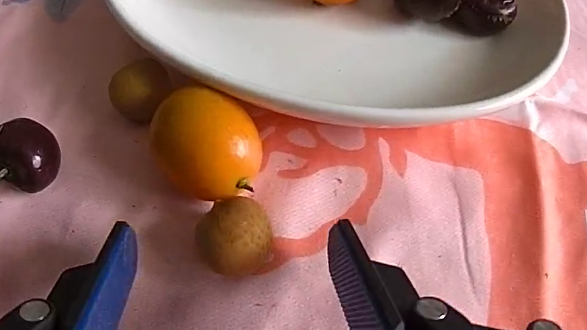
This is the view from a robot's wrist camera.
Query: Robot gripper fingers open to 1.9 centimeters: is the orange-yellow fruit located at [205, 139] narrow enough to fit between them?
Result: no
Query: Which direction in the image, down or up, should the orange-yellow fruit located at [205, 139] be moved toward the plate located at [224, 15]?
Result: up
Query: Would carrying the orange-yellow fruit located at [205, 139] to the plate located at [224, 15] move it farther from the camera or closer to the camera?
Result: farther
